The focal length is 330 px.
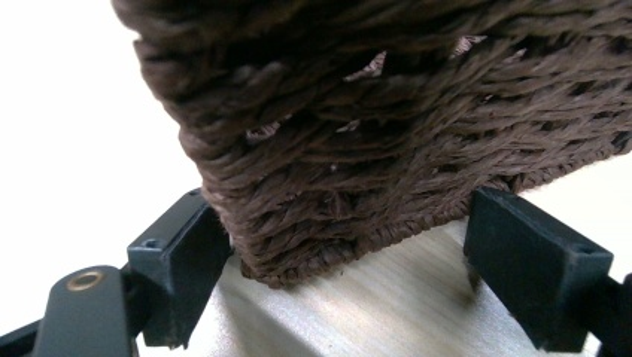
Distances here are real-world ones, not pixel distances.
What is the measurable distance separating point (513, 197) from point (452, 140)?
0.109 ft

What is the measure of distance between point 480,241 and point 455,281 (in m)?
0.015

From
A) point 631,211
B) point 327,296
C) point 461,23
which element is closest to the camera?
point 461,23

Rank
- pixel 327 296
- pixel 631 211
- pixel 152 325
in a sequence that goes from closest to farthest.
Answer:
pixel 152 325 < pixel 327 296 < pixel 631 211

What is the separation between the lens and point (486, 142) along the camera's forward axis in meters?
0.064

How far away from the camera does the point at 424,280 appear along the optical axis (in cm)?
9.7

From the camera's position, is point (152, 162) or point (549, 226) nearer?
point (549, 226)

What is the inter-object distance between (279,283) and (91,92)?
0.119 meters

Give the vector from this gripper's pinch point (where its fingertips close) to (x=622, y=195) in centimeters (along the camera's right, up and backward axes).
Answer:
(9.9, 0.0, -0.1)

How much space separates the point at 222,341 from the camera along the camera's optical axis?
0.089 meters

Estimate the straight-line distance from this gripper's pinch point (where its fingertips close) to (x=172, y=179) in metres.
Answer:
0.059

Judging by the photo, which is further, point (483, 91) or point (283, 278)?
point (283, 278)

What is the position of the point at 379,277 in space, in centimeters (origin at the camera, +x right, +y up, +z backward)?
(1.8, -2.8, -9.2)

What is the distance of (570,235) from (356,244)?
1.70 inches

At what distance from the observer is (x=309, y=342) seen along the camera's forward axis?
0.292 feet

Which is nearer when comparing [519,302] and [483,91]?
[483,91]

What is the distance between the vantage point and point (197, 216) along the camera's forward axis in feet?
0.236

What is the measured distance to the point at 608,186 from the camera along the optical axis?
0.376 feet

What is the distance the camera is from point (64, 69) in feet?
0.472

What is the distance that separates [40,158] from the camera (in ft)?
0.394

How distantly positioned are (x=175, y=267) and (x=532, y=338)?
2.85 inches

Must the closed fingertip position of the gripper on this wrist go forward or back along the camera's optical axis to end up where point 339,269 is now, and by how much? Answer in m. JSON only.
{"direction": "back", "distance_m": 0.023}

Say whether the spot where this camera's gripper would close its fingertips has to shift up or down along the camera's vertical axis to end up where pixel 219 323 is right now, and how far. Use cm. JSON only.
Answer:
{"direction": "down", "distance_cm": 3.4}

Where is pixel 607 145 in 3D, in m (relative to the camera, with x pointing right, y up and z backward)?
(0.089, 0.010, -0.098)

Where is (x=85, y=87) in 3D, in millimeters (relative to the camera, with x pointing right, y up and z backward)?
(-99, 39, -138)

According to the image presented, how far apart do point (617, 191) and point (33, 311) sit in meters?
0.189

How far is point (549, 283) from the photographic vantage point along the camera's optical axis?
2.42 inches
